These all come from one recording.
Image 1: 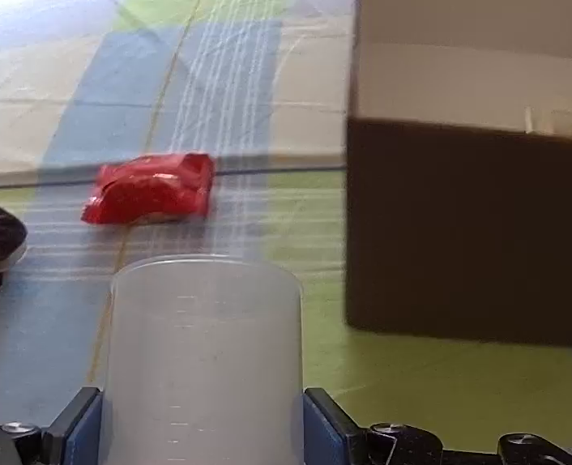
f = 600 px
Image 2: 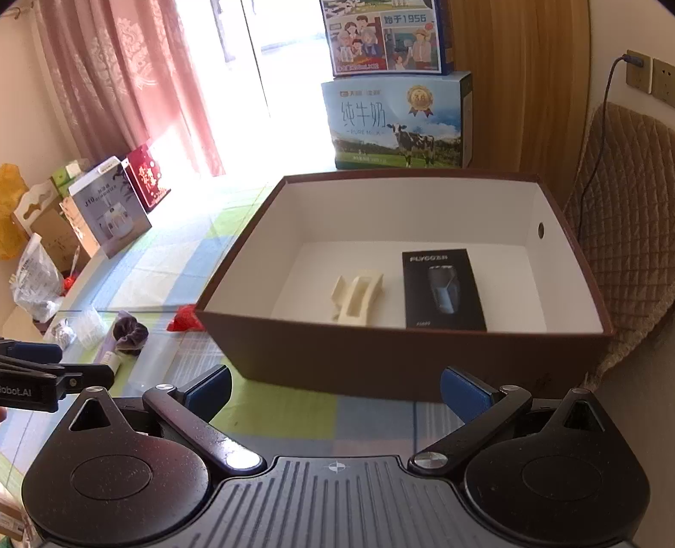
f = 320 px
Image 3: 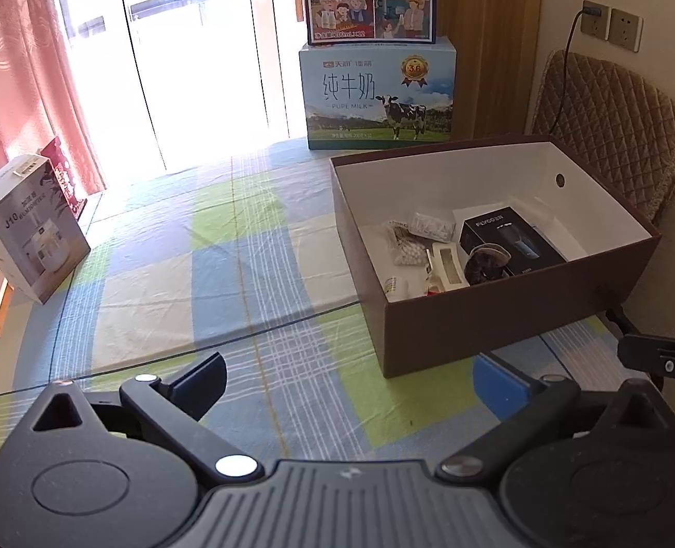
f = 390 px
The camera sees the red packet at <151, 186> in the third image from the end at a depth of 0.317 m.
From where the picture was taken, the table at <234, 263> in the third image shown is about 0.521 m away.
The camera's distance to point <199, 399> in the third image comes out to 0.121 m.
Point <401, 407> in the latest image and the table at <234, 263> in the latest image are 0.298 m apart.
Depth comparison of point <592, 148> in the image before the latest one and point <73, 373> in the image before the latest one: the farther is point <592, 148> in the image before the latest one.
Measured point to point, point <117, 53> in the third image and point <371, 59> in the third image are 1.334 m apart.
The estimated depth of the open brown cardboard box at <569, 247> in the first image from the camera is 0.210 m.
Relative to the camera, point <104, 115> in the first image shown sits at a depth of 0.401 m.
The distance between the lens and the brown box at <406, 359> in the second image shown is 0.234 m.
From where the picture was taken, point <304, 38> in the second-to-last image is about 1.367 m away.
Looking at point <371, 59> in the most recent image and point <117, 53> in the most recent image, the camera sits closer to point <371, 59> in the most recent image.
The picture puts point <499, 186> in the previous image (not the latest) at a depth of 0.362 m.
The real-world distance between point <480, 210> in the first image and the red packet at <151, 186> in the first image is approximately 0.179 m.
